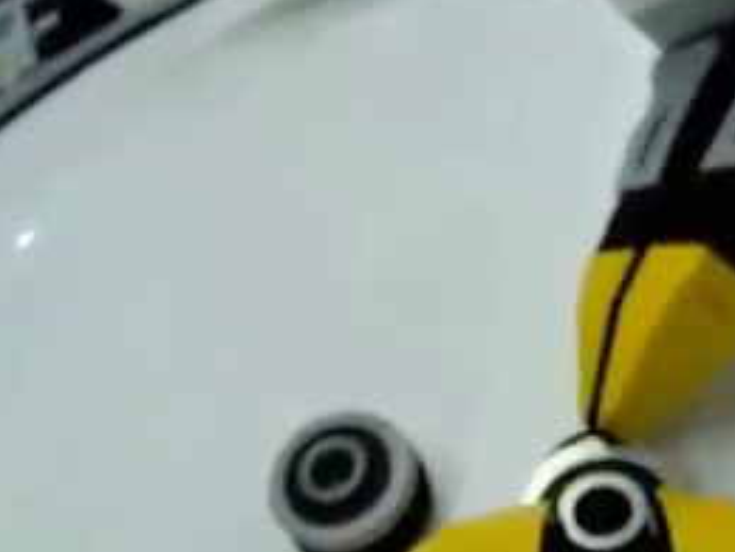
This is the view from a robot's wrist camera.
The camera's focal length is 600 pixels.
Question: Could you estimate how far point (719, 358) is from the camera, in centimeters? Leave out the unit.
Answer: 11.9

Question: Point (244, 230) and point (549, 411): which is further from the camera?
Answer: point (244, 230)

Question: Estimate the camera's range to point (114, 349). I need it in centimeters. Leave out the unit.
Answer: 26.6

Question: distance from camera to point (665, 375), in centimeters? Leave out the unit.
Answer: 12.1

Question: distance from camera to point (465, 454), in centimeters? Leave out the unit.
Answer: 16.4

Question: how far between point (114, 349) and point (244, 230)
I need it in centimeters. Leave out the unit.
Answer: 9.1

